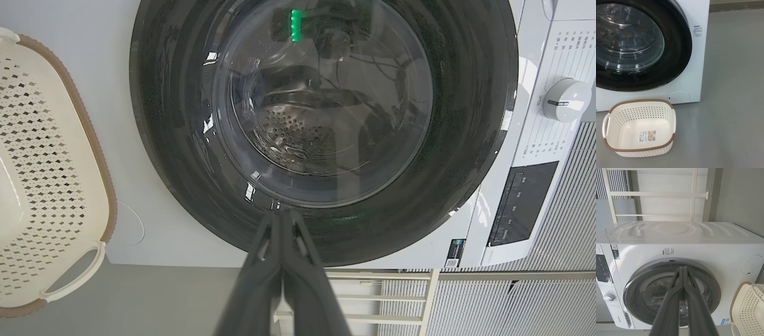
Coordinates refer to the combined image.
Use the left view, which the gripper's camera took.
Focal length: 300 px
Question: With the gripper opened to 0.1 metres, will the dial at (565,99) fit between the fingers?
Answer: yes

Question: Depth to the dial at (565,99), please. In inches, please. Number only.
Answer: 12.9

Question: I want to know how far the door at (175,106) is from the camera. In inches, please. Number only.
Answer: 14.3

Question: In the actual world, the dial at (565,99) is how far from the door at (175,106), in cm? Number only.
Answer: 45.5

